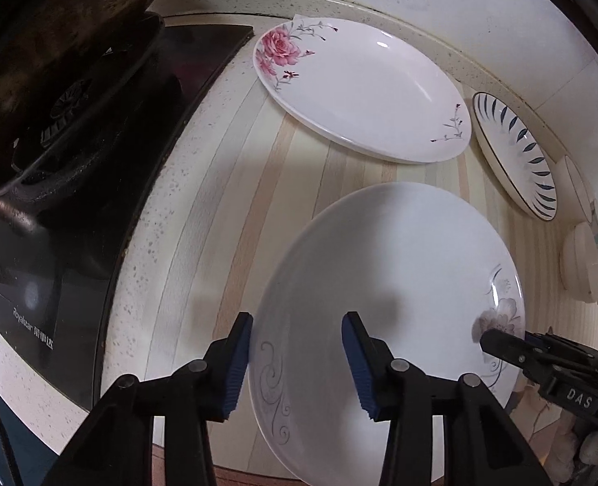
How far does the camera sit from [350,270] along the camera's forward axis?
0.496 feet

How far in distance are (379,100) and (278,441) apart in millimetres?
278

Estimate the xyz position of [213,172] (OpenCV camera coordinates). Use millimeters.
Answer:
(-61, -51, 167)

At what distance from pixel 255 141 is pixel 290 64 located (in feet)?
0.361

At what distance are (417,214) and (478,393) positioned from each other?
0.428 feet

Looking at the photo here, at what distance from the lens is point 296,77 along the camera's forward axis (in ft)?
0.663

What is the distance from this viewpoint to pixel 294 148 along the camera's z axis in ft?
0.593

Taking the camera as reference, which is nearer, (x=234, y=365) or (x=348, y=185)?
(x=234, y=365)

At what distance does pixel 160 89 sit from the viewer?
0.174 metres

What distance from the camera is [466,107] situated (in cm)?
18.9

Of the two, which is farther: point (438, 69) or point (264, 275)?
point (438, 69)

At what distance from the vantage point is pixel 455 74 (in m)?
0.254

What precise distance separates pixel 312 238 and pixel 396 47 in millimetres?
296

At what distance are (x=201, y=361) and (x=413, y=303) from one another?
0.144 metres

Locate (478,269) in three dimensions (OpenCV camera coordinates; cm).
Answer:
(14.6, 2.0, 16.4)

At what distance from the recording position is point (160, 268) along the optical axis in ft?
0.479

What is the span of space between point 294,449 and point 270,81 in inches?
10.32

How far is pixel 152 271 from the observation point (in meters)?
0.145

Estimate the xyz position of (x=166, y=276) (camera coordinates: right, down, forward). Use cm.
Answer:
(-8.7, 2.1, 14.6)

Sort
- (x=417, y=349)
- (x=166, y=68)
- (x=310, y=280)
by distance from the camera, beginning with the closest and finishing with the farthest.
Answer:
(x=310, y=280), (x=417, y=349), (x=166, y=68)

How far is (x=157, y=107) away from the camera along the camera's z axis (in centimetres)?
17.2

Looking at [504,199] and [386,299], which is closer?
[386,299]

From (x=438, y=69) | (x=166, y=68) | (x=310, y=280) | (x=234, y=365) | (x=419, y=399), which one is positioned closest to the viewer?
(x=419, y=399)
